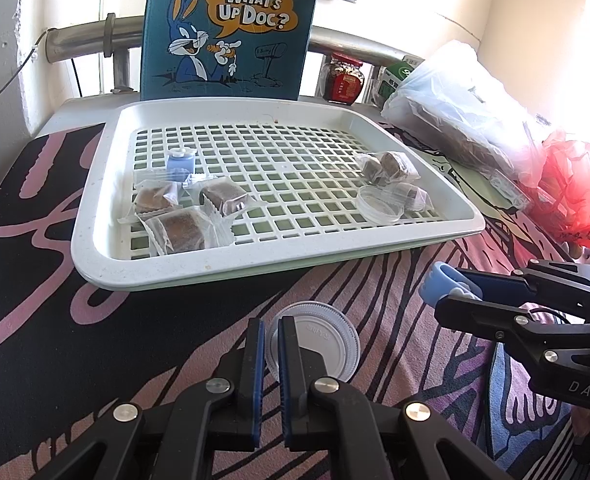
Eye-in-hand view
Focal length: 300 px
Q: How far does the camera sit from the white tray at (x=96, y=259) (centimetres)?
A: 11.7 cm.
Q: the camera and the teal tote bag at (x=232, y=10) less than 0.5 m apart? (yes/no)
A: Yes.
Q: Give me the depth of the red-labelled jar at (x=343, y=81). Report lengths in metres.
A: 0.522 m.
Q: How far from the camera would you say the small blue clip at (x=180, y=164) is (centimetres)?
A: 19.3 cm.
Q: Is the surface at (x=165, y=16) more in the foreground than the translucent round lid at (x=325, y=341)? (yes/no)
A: No.
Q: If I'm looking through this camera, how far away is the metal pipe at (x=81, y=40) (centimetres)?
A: 30.9 cm.
